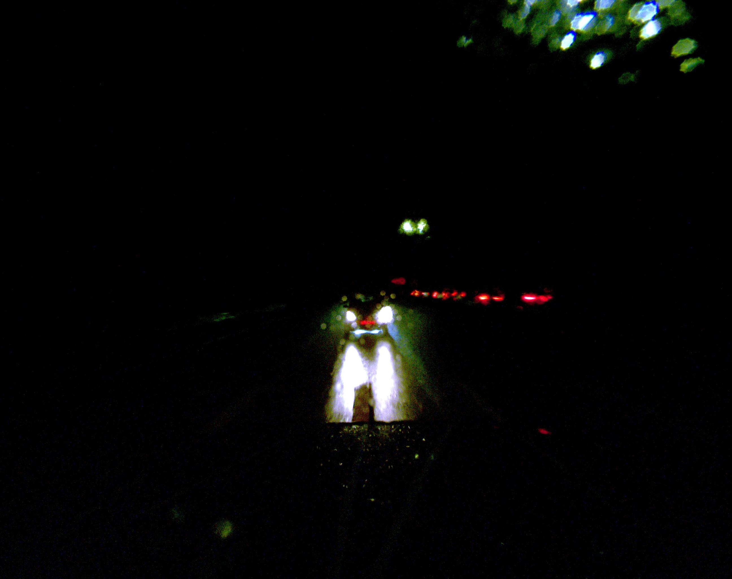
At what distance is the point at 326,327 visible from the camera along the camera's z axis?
12.1 metres

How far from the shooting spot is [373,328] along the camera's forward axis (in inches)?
354

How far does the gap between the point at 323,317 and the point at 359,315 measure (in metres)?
8.16

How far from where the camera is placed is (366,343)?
29.7ft

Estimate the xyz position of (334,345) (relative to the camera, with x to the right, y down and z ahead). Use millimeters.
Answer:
(-1012, 1647, 7997)

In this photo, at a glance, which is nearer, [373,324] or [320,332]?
[373,324]

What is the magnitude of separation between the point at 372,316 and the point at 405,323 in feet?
11.4

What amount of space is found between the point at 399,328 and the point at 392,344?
9.89 feet

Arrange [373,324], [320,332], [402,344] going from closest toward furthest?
1. [402,344]
2. [373,324]
3. [320,332]

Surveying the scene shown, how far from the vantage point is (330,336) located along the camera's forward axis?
9.66 m

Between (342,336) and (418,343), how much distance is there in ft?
9.61

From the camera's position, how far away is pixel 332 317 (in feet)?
54.9

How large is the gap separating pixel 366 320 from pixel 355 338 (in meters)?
0.86

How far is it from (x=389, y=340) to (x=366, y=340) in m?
1.02

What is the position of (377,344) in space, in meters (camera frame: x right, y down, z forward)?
(0.30, 1.60, 7.94)

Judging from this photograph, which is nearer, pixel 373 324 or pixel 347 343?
pixel 347 343

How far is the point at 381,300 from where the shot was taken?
11.2 meters

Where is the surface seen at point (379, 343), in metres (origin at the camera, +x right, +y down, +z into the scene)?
(0.41, 1.71, 8.66)

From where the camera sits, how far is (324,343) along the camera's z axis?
827 cm

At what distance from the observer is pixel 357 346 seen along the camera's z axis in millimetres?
8767

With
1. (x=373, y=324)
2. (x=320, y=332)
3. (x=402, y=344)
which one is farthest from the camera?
(x=320, y=332)

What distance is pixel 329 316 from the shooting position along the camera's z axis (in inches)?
676
